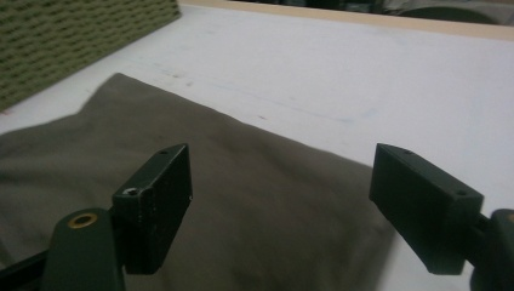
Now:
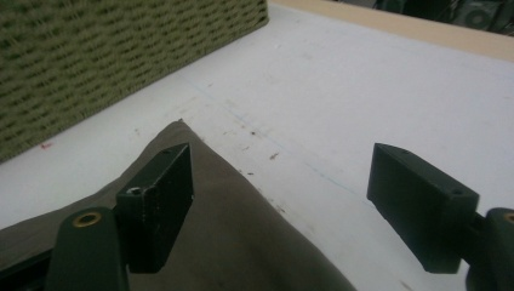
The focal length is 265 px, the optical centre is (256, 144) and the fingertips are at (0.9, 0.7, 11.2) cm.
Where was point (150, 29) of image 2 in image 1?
[86, 19]
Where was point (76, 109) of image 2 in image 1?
[31, 83]
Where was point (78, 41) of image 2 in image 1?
[28, 27]
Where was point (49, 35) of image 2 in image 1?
[5, 22]
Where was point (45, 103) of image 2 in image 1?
[4, 77]
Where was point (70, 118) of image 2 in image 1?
[26, 90]
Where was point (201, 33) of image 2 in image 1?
[128, 23]
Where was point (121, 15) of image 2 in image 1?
[62, 7]
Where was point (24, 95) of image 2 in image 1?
out of view
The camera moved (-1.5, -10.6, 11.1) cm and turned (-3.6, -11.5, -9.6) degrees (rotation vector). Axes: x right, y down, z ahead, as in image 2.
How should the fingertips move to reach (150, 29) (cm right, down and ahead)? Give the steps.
In image 1: (86, 19)
Lens distortion: small
Without the rotation = (86, 19) rotated by (3.6, 11.5, 9.6) degrees = (171, -10)
Disparity in y = -10 - 29 = -39 px
Pixels from centre = -10 - 144 = -154 px
Depth = (focal length * move down - pixels from centre * move ahead) / disparity = (265 * (-10.6) - (-154) * 11.1) / (-39) = (-2809 - (-1709.4)) / (-39) = -1099.6 / (-39) = 28.2 cm
Right of the camera: about -11.4 cm
Down from the camera: about -12.4 cm
From the fingertips = (right, down, depth) - fingertips = (-11.4, -12.4, 28.2) - (0.9, 0.7, 11.2) = (-12.3, -13.1, 17.0) cm
If I closed now, would that point be between the fingertips? no
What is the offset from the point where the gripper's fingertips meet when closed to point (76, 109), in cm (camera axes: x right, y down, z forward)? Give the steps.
In image 1: (31, 83)
Lens distortion: small
Without the rotation = (31, 83) rotated by (3.6, 11.5, 9.6) degrees = (119, 45)
Disparity in y = 45 - 109 = -64 px
Pixels from centre = 45 - 144 = -99 px
Depth = (focal length * move down - pixels from centre * move ahead) / disparity = (265 * (-10.6) - (-99) * 11.1) / (-64) = (-2809 - (-1098.9)) / (-64) = -1710.1 / (-64) = 26.7 cm
Right of the camera: about -18.3 cm
Down from the camera: about -3.6 cm
From the fingertips = (right, down, depth) - fingertips = (-18.3, -3.6, 26.7) - (0.9, 0.7, 11.2) = (-19.2, -4.3, 15.5) cm
If I closed now, would that point be between the fingertips? no
